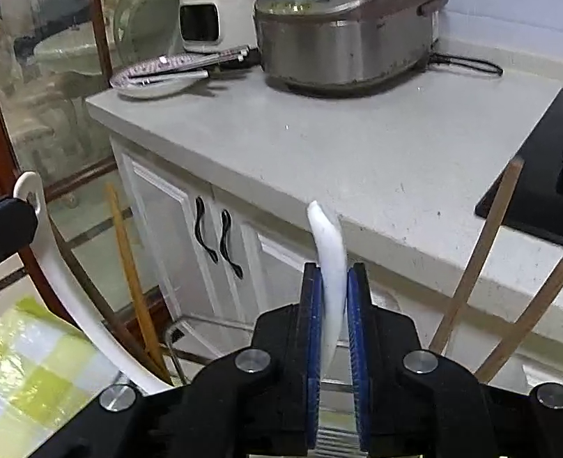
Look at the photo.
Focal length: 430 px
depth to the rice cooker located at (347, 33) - 564 mm.
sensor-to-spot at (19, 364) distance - 394 mm.
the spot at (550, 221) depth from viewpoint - 344 mm.
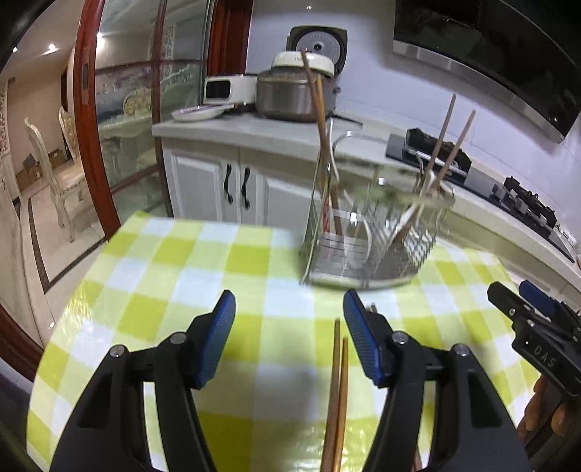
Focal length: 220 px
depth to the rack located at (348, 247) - 225 mm.
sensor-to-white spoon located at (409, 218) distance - 202 mm.
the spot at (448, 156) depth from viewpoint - 495 mm.
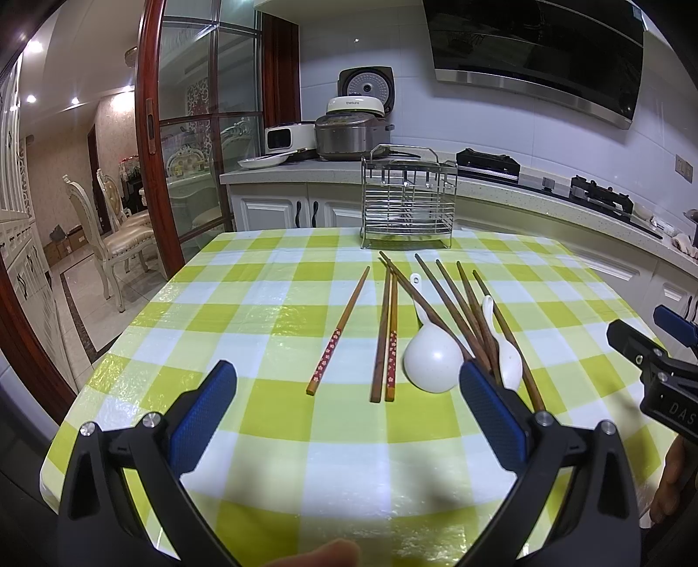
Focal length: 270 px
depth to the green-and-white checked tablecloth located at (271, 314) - 303 mm.
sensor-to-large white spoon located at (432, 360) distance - 212 mm.
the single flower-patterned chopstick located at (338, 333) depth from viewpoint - 271 mm.
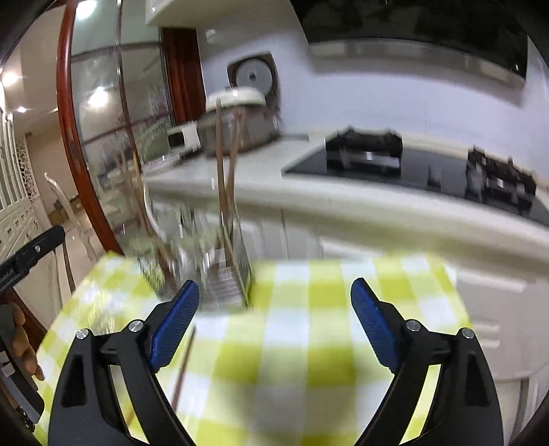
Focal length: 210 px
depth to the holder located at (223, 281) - 257 mm.
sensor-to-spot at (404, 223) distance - 307 mm.
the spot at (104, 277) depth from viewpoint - 378 mm.
